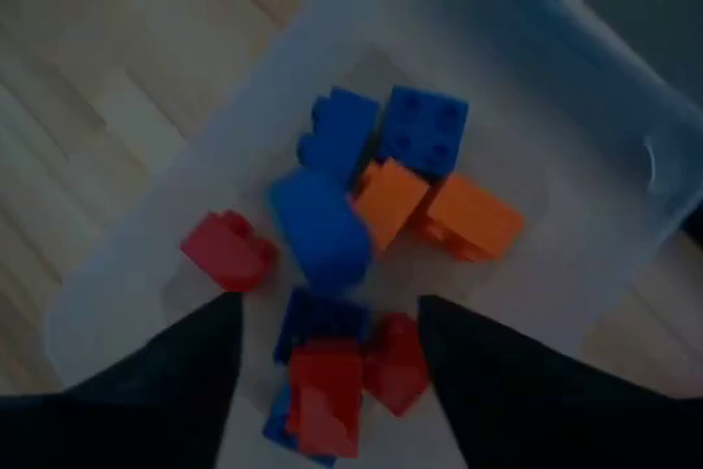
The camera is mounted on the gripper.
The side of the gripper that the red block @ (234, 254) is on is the left.
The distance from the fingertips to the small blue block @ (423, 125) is 9.3 cm.
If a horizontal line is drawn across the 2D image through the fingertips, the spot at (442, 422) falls below it.
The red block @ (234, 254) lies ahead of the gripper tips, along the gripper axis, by 5.1 cm.
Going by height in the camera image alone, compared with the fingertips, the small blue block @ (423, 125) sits higher.
